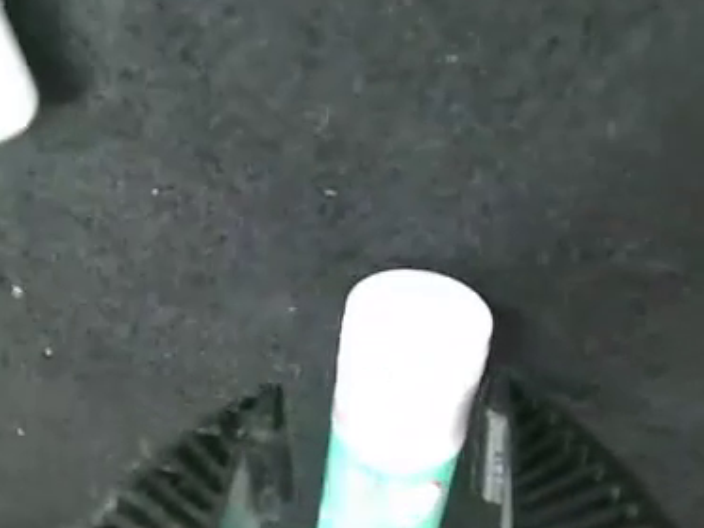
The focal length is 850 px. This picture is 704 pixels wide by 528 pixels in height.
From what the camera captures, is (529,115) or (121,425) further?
(121,425)

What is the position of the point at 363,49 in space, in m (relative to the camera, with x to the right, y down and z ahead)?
(0.001, -0.027, 0.111)

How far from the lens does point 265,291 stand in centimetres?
13.5

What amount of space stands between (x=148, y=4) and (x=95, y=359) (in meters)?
0.067

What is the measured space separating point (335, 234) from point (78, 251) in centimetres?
4.4

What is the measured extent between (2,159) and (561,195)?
0.084m

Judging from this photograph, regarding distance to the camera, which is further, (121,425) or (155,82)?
(121,425)

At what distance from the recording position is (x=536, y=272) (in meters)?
0.122

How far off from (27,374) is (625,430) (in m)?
0.106

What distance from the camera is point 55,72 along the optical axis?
0.123m

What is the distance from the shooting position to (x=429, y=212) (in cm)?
12.1

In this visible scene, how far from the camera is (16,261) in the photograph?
14.4 cm

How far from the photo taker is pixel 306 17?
0.110 m

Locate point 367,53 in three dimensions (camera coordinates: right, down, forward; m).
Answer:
(0.002, -0.027, 0.111)

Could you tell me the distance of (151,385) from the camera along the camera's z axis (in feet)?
0.500

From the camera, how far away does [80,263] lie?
0.141m

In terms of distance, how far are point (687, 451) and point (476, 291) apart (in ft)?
0.140

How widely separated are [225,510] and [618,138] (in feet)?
0.221

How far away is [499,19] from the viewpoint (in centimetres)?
10.5

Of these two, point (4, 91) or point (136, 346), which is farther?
point (136, 346)

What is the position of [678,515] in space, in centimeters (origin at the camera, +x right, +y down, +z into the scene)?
(5.4, 4.2, 14.0)
